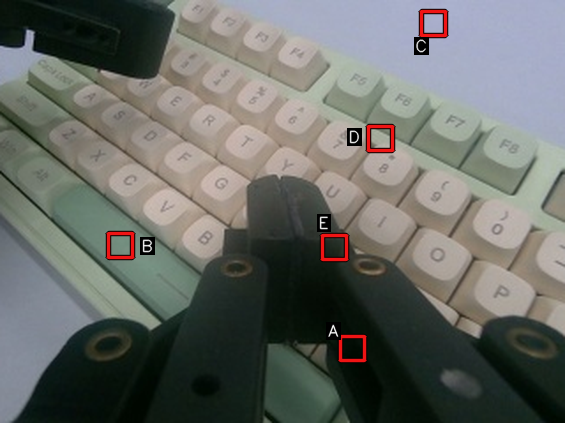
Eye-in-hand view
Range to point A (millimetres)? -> That's 72 mm.
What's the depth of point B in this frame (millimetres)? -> About 125 mm from the camera.
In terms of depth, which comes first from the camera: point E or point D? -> Point E is closer.
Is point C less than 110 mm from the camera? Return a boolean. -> False
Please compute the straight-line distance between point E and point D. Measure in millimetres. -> Estimated: 87 mm.
